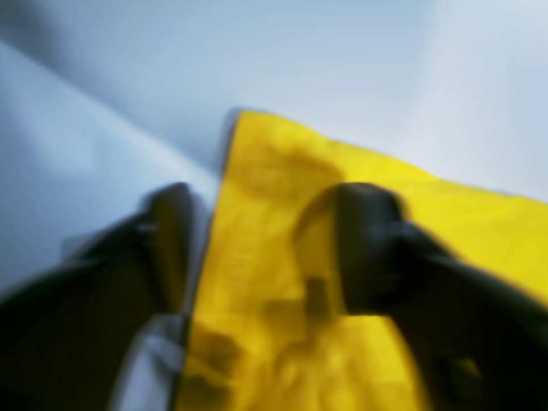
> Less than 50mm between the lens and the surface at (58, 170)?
no
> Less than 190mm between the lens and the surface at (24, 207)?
yes
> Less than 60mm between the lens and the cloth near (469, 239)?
no
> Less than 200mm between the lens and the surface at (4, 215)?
yes
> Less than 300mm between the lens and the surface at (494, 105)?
yes
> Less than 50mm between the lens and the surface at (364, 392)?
no
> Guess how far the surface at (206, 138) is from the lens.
125mm
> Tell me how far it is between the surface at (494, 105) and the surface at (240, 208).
115mm
